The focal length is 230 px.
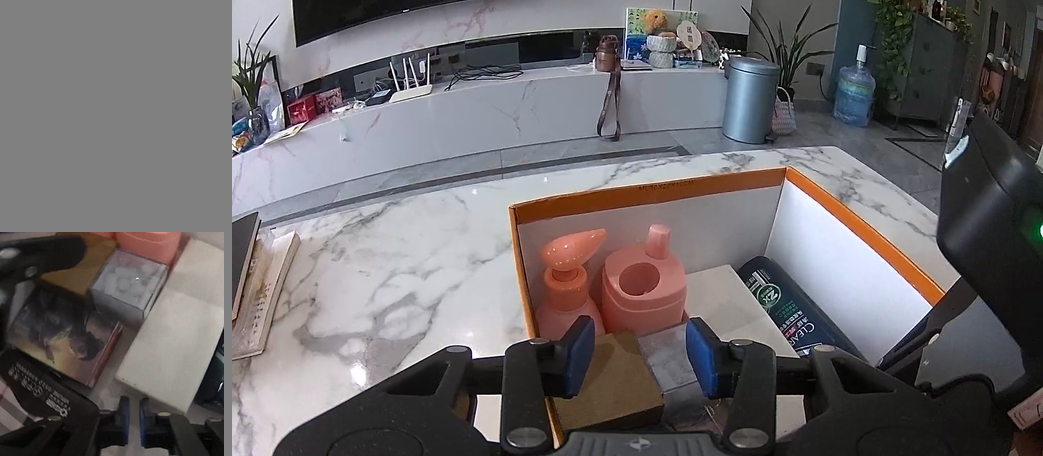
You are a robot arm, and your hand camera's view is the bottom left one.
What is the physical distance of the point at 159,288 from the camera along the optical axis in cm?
17.2

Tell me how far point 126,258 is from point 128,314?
0.05 metres

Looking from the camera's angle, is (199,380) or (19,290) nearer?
(199,380)

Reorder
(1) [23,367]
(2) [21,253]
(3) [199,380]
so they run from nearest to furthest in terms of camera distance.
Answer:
(2) [21,253] → (3) [199,380] → (1) [23,367]

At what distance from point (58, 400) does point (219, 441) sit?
129mm

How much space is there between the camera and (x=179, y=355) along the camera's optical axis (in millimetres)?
165

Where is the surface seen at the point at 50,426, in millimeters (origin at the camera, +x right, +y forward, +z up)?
(-23, 78, -30)

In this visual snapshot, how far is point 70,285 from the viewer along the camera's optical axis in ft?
0.57

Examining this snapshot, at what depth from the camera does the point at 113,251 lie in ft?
0.59

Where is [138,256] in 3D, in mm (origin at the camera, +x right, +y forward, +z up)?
(21, 177, 71)

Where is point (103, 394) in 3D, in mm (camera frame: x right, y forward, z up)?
(-7, 190, -42)

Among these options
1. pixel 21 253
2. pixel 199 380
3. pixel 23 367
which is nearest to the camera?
pixel 21 253

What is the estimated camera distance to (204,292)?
179 millimetres

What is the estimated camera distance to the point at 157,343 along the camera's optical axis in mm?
170

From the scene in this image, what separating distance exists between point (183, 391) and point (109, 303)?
0.283 feet

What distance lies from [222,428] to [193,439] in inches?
0.72

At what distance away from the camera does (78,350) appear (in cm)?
17.9

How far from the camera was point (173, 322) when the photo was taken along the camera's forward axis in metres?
0.17

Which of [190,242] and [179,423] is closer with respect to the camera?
[179,423]

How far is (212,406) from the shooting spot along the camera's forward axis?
0.16 meters

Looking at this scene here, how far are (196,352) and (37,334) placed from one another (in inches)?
5.01

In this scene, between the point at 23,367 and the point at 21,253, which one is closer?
the point at 21,253

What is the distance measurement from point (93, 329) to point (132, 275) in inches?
2.05
